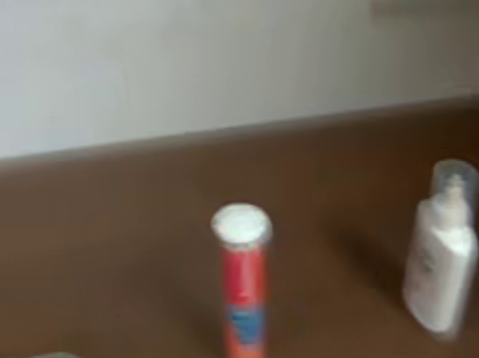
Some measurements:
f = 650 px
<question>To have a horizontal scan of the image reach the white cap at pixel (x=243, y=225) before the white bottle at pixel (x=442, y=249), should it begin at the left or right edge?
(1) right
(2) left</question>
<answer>(2)</answer>
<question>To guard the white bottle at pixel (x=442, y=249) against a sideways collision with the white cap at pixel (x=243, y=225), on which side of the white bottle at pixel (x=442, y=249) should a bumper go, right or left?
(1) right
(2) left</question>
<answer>(2)</answer>
